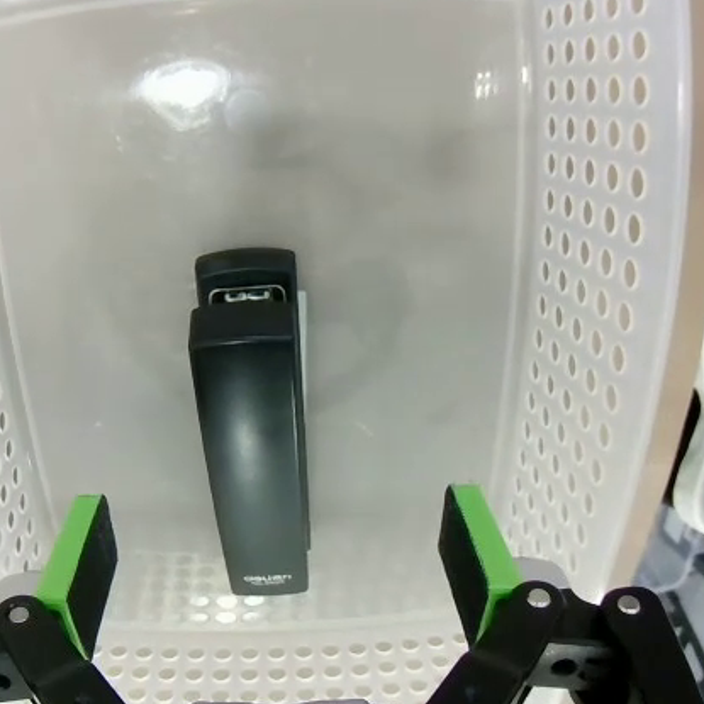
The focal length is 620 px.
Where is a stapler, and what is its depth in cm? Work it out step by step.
Position in the image: (253, 421)
Endpoints: (198, 425), (303, 418)
Apparent size = √((303 − 198)² + (425 − 418)²) = 105 px
True size ≈ 2.9 cm
Distance from the camera = focal length × true size ÷ apparent size = 620 × 2.9 ÷ 105 = 17.1 cm
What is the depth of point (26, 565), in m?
0.218
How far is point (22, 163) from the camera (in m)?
0.189
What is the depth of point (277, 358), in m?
0.159
